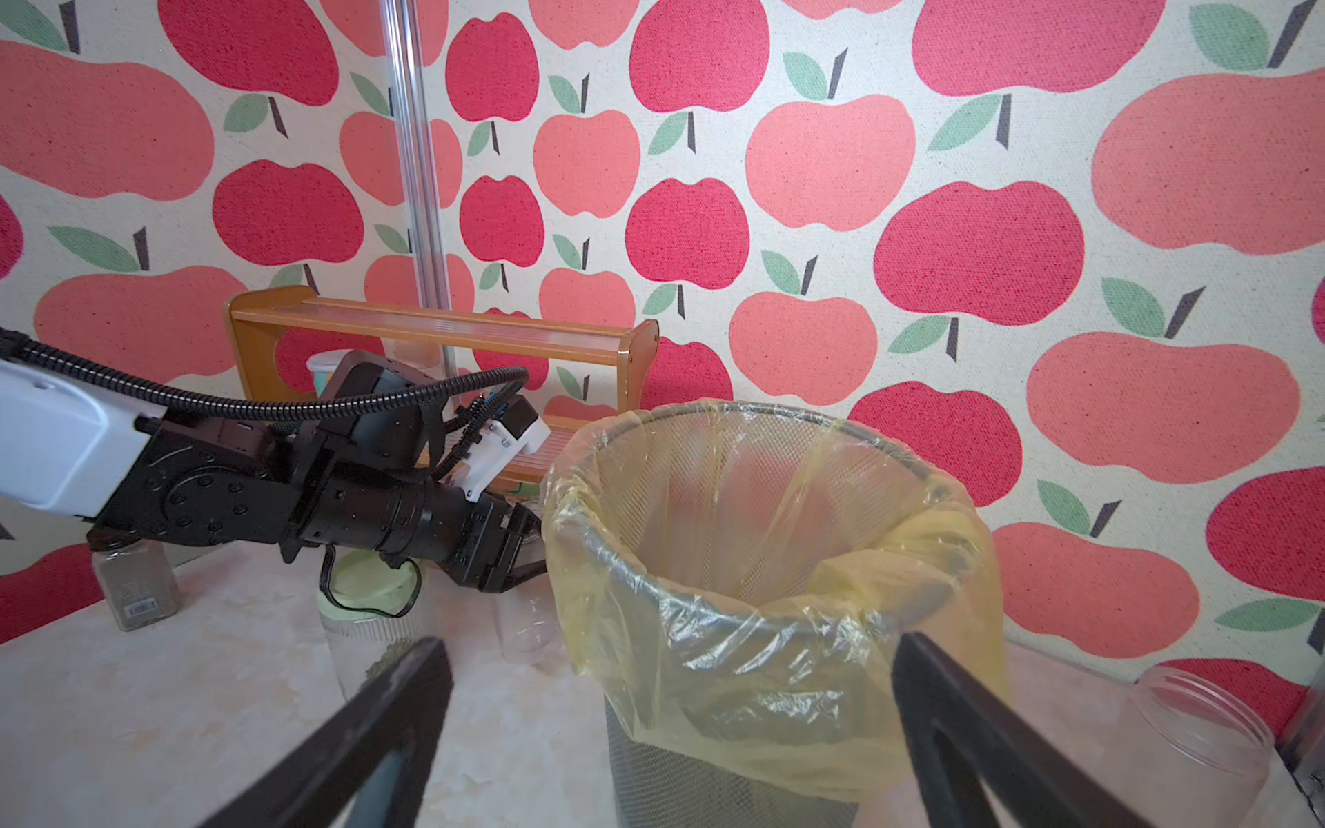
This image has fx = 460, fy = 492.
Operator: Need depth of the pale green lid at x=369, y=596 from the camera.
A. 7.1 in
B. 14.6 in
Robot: B.
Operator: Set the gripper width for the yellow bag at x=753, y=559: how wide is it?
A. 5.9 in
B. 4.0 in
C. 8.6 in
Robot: C.
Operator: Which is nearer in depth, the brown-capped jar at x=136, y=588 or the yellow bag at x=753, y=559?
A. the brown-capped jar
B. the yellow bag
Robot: B.
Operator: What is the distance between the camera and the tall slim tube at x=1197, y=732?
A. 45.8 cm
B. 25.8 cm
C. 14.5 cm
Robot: B.
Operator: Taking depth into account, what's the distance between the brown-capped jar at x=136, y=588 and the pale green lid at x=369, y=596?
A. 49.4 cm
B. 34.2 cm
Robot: B.
